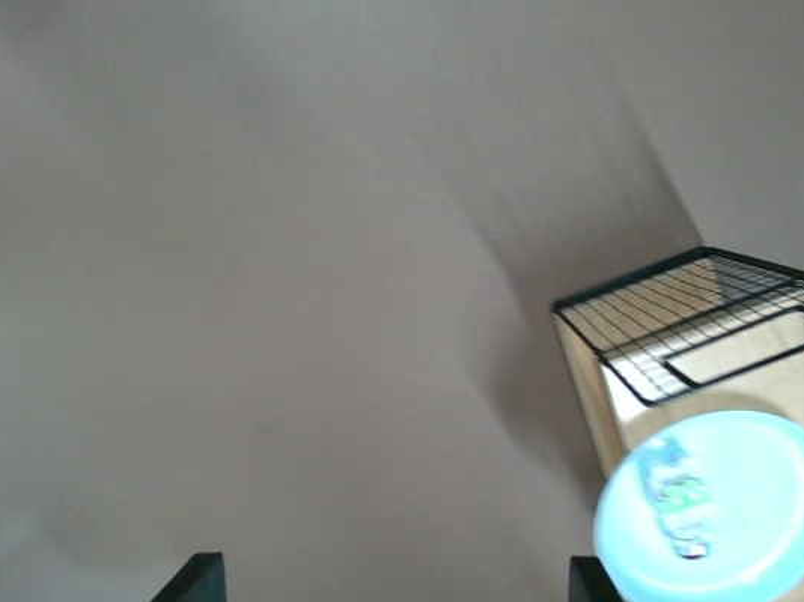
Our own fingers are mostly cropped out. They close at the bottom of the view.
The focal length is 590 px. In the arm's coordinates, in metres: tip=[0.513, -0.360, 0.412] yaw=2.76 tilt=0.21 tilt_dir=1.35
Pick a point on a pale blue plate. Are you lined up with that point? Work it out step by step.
Pale blue plate: at (755, 504)
Spot straight below the gripper: (407, 305)
Gap right in the image: about 0.273 m
Gap up in the image: about -0.135 m
Image right, in the arm's axes = (cos(yaw), sin(yaw)) = (cos(2.76), sin(2.76)) = (-0.928, 0.372)
Image up, in the arm's axes = (-sin(yaw), cos(yaw)) = (-0.372, -0.928)
Move = gap right * image right + gap up * image up = 0.273 * (-0.928, 0.372) + (-0.135) * (-0.372, -0.928) = (-0.203, 0.227) m
Target = tip + move = (0.513, -0.360) + (-0.203, 0.227) = (0.310, -0.133) m
Distance to move = sqrt((-0.203)^2 + 0.227^2) = 0.305 m
Lined up (within 0.02 m)? 0.305 >= 0.02, so no
